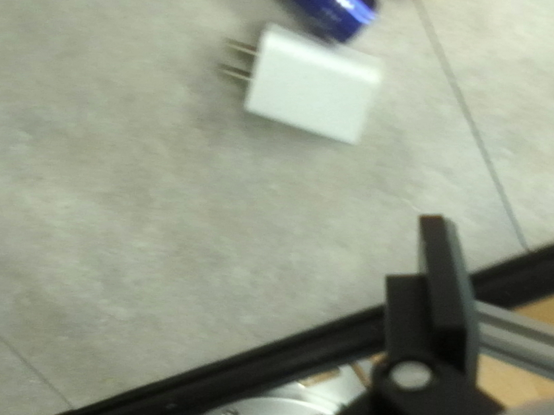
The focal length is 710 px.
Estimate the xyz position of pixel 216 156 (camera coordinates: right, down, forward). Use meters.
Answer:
(-0.029, -0.025, 0.366)

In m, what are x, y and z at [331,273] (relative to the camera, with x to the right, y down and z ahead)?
(0.031, 0.037, 0.396)

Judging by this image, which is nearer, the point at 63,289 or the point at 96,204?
the point at 96,204

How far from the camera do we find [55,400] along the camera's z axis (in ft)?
1.551

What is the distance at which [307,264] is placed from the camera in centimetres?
39.5

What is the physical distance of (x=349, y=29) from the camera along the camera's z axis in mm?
300

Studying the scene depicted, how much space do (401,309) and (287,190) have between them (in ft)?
0.815

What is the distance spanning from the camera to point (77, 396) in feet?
1.537

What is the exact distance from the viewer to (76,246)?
40.6 centimetres

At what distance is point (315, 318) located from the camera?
0.414 m

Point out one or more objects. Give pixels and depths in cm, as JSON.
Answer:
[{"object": "white charger", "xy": [311, 84], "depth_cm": 31.3}]

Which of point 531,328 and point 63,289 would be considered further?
point 63,289

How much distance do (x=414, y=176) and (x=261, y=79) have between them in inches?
3.74

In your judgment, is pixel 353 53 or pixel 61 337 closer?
pixel 353 53

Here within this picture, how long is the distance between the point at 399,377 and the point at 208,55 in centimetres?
25.8

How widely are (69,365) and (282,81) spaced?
24.1 cm

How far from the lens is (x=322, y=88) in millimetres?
314

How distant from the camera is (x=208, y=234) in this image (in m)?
0.392
